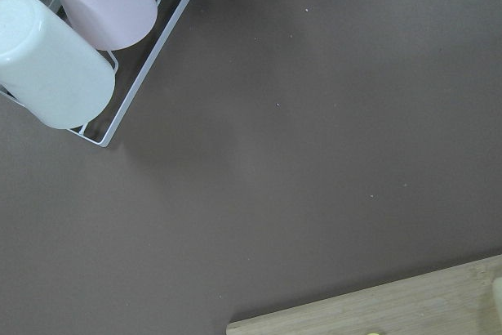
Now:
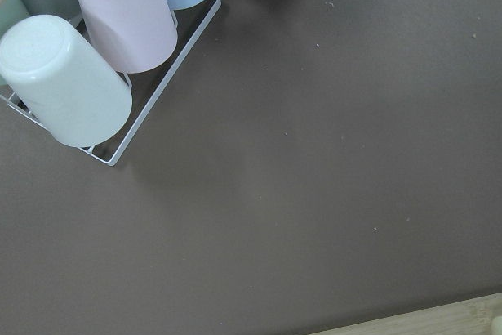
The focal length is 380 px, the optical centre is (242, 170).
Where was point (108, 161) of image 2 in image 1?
[99, 142]
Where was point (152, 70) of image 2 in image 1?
[134, 46]
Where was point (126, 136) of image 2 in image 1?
[116, 116]
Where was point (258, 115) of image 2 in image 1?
[248, 87]
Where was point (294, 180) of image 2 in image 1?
[287, 151]
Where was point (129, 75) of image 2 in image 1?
[113, 52]
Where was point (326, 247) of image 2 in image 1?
[323, 216]
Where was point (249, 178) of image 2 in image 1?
[242, 152]
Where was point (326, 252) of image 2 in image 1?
[323, 221]
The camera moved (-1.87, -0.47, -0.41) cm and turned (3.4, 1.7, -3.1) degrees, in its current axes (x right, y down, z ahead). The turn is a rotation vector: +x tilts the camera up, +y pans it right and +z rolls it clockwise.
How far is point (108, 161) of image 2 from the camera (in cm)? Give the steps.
Match in image 1: (99, 142)
Lens distortion: small
Without the rotation = (99, 142) rotated by (-3.4, -1.7, 3.1) degrees = (88, 156)
Parallax in x = 88 - 108 = -20 px
Pixels from centre = 88 - 242 = -154 px
Depth = (focal length * move right - pixels from centre * move ahead) / parallax = (380 * (-1.87) - (-154) * (-0.41)) / (-20) = (-710.6 - 63.14) / (-20) = -773.74 / (-20) = 38.7 cm
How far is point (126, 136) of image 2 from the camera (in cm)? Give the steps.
Match in image 1: (116, 116)
Lens distortion: small
Without the rotation = (116, 116) rotated by (-3.4, -1.7, 3.1) degrees = (107, 131)
Parallax in x = 107 - 126 = -19 px
Pixels from centre = 107 - 242 = -135 px
Depth = (focal length * move right - pixels from centre * move ahead) / parallax = (380 * (-1.87) - (-135) * (-0.41)) / (-19) = (-710.6 - 55.35) / (-19) = -765.95 / (-19) = 40.3 cm
